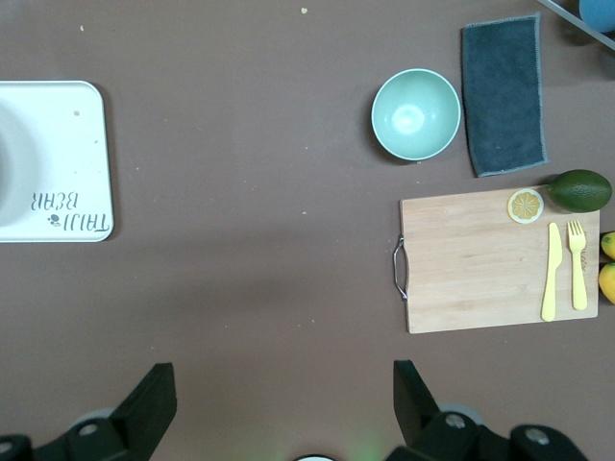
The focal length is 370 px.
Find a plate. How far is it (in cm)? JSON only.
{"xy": [54, 157], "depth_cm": 62.4}
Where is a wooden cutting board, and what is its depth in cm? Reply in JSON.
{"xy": [477, 263], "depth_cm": 63.2}
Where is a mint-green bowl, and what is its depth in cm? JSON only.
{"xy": [417, 108], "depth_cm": 58.7}
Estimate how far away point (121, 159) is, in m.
0.624
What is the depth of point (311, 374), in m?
0.679
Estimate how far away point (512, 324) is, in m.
0.649
